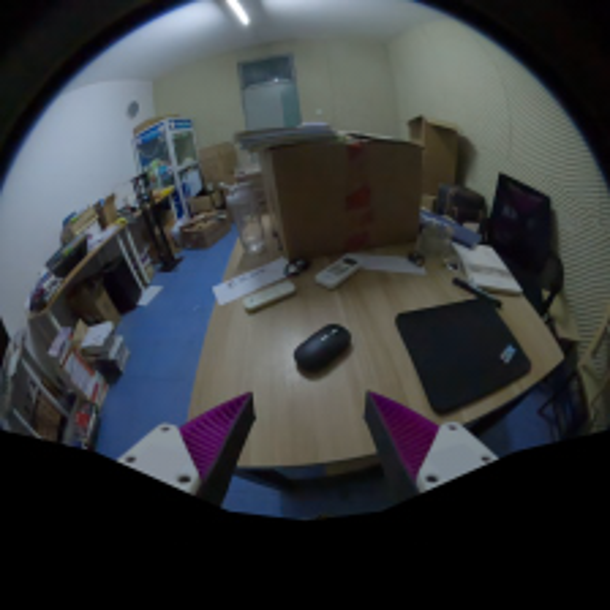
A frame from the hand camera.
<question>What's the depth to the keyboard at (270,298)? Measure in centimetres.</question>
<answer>50.8 centimetres</answer>
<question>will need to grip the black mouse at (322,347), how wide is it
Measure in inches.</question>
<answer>2.2 inches</answer>
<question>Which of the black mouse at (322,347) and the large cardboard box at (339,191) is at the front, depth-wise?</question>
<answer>the black mouse</answer>
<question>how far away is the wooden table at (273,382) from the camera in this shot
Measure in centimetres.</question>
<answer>35.9 centimetres</answer>
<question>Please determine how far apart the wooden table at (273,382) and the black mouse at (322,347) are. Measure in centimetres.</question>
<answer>9.5 centimetres</answer>
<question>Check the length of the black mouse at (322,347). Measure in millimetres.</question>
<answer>102 millimetres</answer>
